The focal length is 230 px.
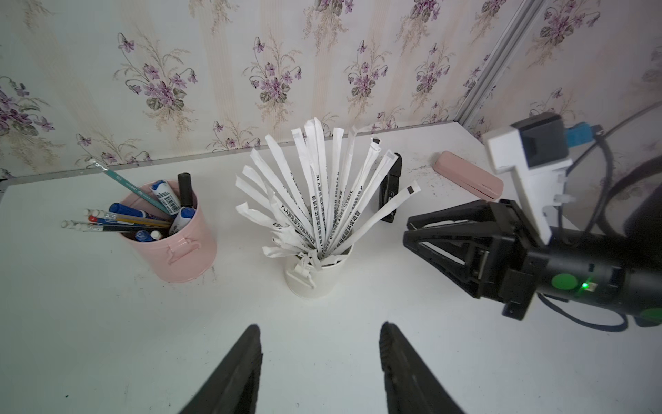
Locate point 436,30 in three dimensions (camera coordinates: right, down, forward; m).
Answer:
(0.272, -0.405, 0.577)

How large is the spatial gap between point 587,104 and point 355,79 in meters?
0.563

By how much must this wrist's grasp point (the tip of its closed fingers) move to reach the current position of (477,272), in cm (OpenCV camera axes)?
(13.1, 0.6, 10.8)

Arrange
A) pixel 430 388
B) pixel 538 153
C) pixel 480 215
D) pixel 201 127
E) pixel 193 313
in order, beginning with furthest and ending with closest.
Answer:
pixel 201 127, pixel 193 313, pixel 480 215, pixel 538 153, pixel 430 388

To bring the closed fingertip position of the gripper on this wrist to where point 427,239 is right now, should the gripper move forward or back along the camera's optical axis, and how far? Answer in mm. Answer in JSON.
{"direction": "forward", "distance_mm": 130}

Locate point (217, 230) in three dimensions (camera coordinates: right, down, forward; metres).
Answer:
(-0.195, 0.044, 0.413)

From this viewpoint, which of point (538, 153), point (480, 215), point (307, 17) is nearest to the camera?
point (538, 153)

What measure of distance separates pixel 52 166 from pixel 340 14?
62.5cm

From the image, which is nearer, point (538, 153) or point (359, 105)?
point (538, 153)

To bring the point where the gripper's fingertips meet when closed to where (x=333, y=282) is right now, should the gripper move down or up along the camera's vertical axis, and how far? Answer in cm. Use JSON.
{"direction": "down", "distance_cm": 6.0}

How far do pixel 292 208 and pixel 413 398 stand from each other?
24.9 centimetres

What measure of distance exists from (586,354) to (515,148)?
45.3cm

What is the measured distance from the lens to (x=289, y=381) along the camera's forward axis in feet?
0.989

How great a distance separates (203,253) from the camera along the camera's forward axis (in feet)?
1.121

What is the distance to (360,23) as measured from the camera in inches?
19.51

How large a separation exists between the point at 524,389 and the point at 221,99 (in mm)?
702

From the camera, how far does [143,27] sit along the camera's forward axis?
1.204 feet

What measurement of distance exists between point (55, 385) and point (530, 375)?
62.8 cm

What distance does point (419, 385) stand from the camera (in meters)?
0.065

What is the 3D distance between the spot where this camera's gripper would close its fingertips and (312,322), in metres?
0.279

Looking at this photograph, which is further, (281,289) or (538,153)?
(281,289)

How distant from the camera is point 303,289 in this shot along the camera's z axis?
341 millimetres

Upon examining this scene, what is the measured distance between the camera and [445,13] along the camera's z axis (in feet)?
1.825

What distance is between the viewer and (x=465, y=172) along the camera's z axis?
1.915ft

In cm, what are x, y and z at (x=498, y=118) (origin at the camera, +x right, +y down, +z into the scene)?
(55.1, -25.6, 74.4)

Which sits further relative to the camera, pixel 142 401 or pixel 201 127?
pixel 201 127

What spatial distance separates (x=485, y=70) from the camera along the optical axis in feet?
2.383
